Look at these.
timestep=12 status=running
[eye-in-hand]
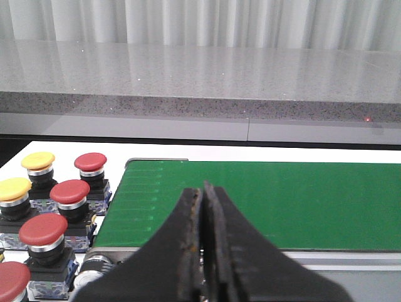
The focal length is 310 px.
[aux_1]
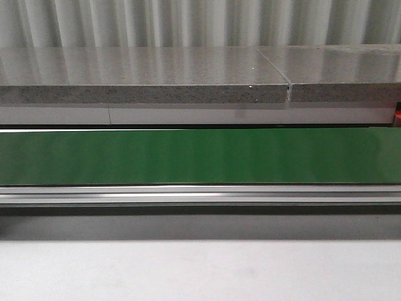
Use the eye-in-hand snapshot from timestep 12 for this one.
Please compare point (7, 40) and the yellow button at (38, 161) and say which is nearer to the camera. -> yellow button at (38, 161)
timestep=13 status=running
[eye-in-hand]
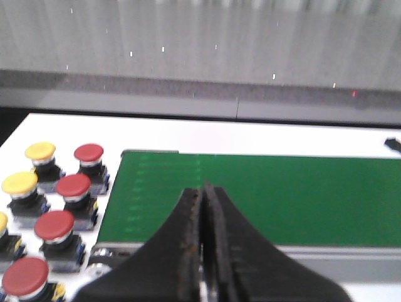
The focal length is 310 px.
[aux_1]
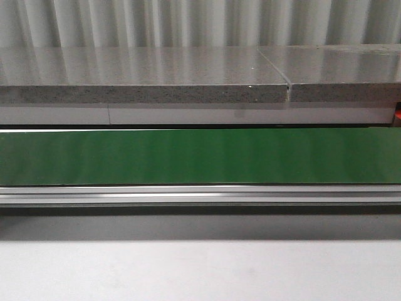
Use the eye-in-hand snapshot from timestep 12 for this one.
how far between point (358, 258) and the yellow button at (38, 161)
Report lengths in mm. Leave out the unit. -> 355
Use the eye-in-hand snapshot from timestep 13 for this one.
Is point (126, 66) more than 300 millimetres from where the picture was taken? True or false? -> True
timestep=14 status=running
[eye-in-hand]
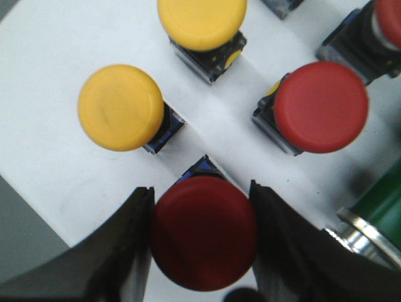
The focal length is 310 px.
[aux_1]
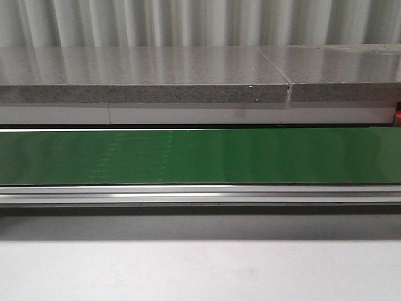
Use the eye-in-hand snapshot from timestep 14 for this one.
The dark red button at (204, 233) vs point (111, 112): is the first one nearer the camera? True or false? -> True
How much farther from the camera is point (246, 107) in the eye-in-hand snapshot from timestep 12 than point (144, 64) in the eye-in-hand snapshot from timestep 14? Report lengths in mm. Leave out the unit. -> 348
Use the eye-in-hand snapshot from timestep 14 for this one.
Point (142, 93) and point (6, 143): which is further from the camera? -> point (6, 143)
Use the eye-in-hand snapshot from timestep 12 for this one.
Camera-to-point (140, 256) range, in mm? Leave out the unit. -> 70
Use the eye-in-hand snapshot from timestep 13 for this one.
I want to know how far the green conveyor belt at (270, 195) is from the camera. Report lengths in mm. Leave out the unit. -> 372
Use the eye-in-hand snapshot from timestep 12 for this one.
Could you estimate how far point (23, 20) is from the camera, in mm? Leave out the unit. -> 1091
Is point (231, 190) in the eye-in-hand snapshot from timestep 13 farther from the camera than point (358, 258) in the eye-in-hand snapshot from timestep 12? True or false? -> True
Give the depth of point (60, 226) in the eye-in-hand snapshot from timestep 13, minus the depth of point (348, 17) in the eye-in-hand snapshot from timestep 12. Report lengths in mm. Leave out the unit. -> -797
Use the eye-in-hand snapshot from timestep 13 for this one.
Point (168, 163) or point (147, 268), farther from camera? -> point (168, 163)
